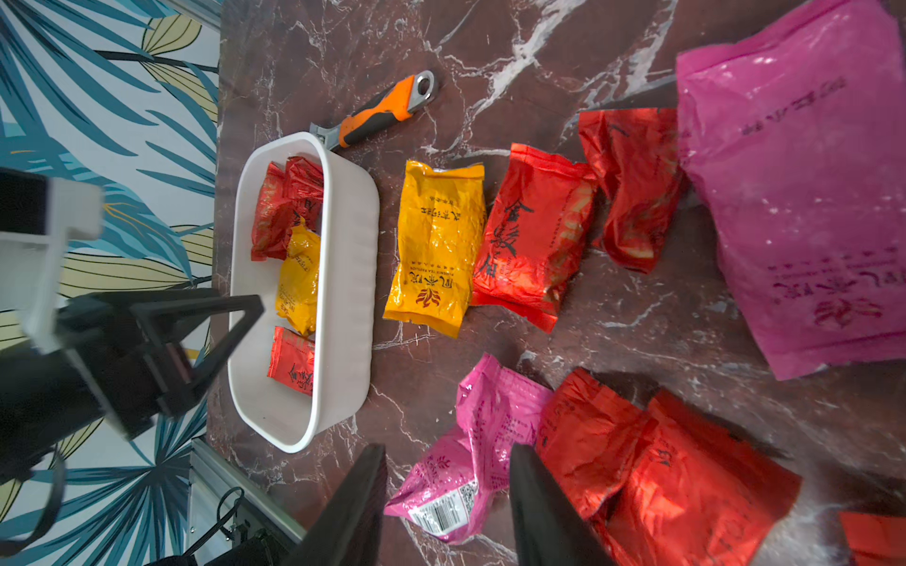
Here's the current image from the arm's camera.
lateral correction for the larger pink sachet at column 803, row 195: right
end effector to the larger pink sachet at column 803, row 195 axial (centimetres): 5
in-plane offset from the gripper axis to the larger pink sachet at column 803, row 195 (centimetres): right by 12 / up by 6
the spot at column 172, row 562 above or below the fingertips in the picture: below
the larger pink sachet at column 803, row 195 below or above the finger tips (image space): above
